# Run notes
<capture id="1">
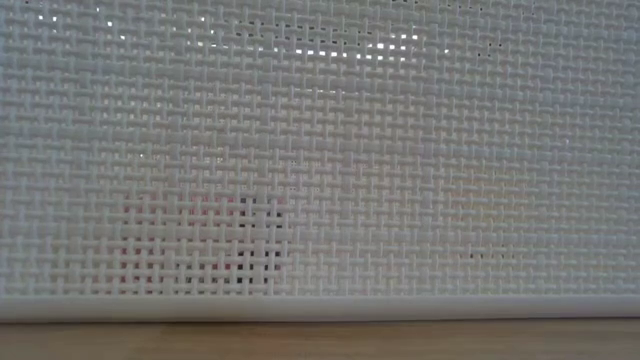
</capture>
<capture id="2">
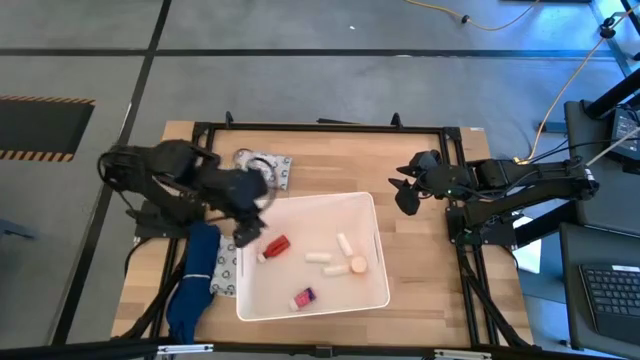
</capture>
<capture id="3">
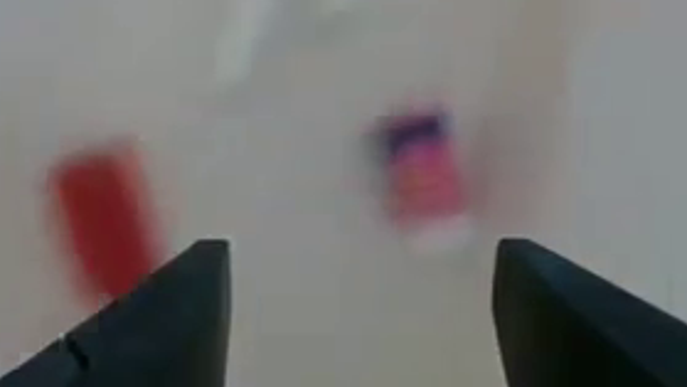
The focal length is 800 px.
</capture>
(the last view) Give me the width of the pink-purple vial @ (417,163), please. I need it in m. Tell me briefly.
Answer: Somewhere near 0.049 m.
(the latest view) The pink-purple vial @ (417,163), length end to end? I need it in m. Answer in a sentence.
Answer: It measures roughly 0.084 m.
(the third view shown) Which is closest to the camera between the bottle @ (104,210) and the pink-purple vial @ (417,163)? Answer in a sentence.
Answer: Pretty sure it's the bottle.
